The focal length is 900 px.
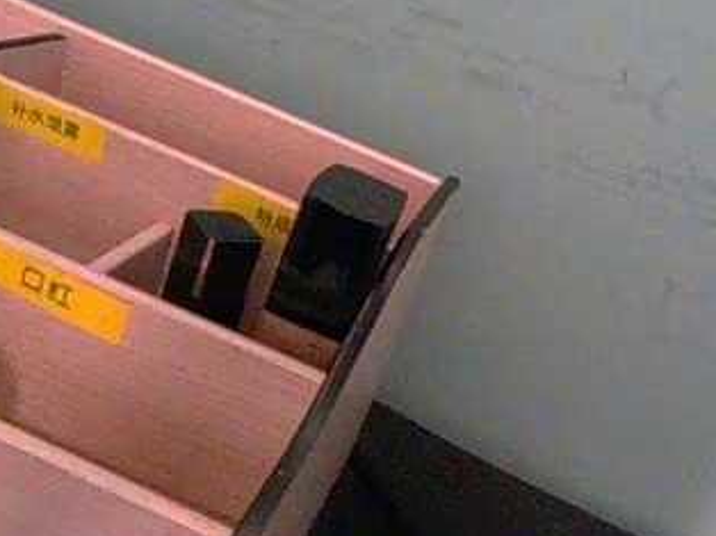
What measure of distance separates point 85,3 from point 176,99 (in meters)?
0.124

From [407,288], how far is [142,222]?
0.096 m

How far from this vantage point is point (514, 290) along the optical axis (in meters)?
0.417

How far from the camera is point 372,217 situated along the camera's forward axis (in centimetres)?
25.7

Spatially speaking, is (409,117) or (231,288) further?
(409,117)

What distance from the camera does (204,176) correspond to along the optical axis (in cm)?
30.8

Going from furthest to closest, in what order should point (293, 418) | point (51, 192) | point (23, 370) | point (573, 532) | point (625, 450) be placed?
point (625, 450) → point (573, 532) → point (51, 192) → point (23, 370) → point (293, 418)

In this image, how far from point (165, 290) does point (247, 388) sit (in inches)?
1.98

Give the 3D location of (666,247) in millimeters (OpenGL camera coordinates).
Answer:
(136, 9, -387)

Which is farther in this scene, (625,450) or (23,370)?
(625,450)

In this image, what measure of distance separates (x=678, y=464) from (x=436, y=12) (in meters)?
0.237

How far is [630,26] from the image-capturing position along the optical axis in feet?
1.196

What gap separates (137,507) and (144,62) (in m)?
0.202

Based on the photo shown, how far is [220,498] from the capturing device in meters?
0.275

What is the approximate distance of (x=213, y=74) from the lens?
0.436 metres

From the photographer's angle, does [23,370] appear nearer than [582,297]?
Yes

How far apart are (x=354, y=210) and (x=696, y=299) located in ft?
0.667

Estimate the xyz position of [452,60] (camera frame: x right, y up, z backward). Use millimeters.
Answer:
(42, 90, -395)

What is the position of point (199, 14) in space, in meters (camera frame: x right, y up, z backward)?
(-0.073, 0.117, -0.428)

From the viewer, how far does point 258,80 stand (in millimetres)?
429

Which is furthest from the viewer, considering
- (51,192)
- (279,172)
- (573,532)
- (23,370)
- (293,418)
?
(573,532)

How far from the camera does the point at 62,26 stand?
1.189 ft

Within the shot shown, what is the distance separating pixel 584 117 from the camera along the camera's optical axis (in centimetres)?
38.2
